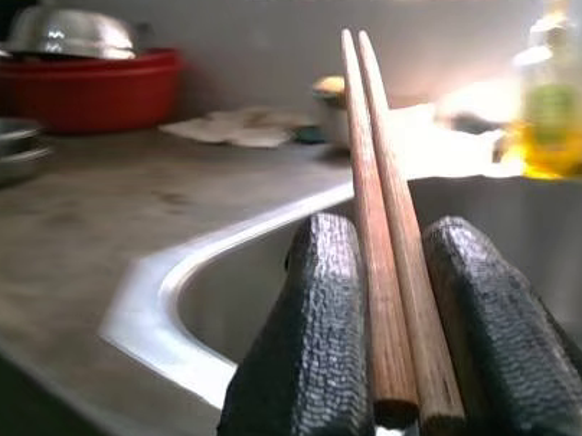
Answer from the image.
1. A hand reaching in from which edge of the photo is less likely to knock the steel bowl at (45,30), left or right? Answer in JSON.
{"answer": "right"}
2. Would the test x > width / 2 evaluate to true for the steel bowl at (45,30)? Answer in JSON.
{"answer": "no"}
